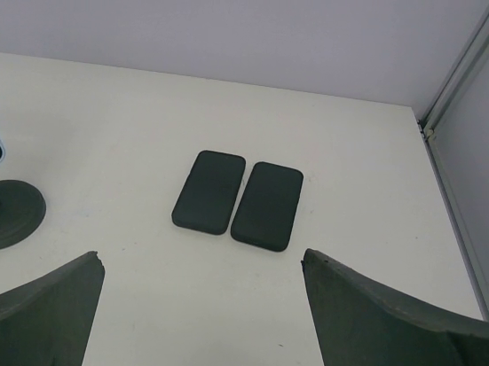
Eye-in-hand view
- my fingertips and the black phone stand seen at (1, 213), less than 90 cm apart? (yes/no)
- yes
